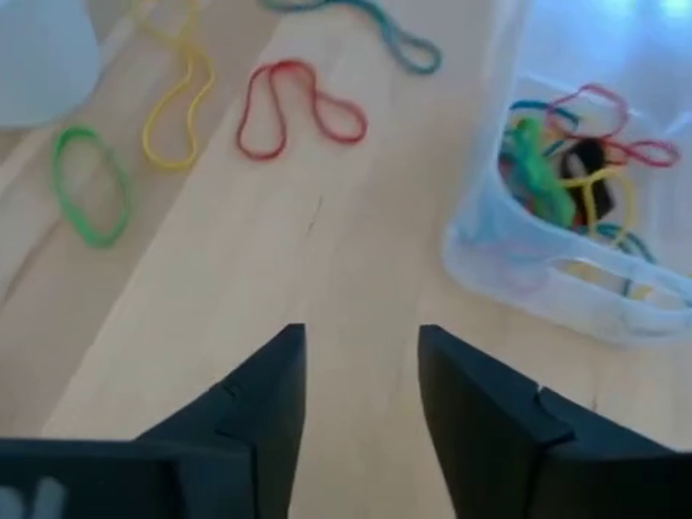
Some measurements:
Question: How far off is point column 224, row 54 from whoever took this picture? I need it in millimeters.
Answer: Roughly 295mm.

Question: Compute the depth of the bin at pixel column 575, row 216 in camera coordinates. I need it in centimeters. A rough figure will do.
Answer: Roughly 27cm.

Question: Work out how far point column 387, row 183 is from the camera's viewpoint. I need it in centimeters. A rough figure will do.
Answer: Roughly 28cm.

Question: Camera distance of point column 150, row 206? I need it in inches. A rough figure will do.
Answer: Roughly 9in.

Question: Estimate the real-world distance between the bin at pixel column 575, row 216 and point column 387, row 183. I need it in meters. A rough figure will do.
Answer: Roughly 0.11m.

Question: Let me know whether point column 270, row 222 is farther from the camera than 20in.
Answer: Nope.

